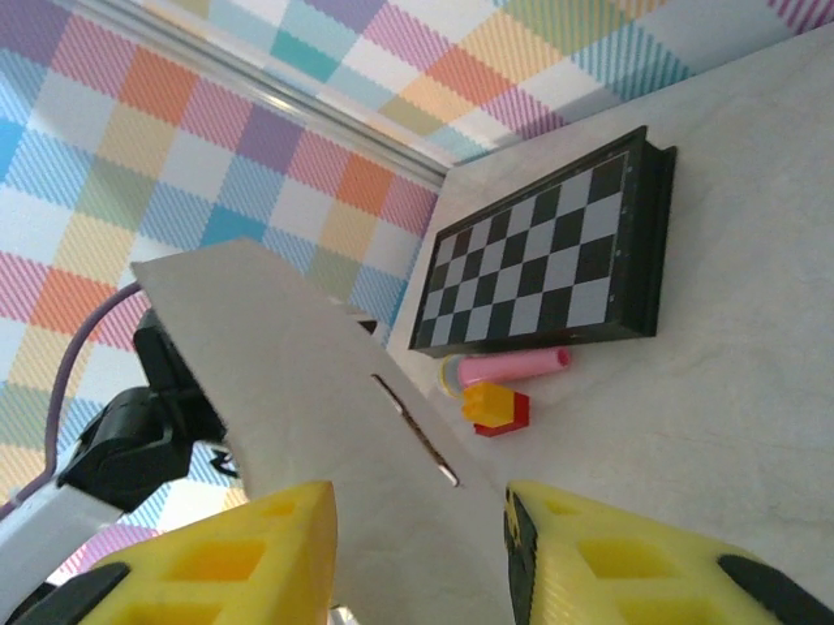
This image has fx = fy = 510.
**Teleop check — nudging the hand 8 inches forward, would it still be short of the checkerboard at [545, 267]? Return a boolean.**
true

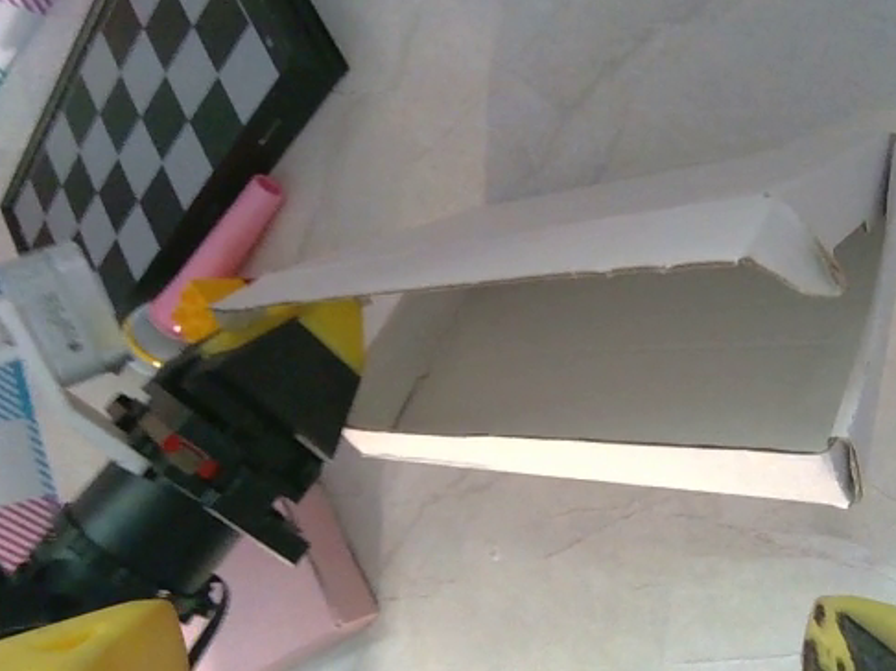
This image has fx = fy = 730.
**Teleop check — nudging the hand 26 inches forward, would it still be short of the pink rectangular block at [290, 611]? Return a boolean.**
false

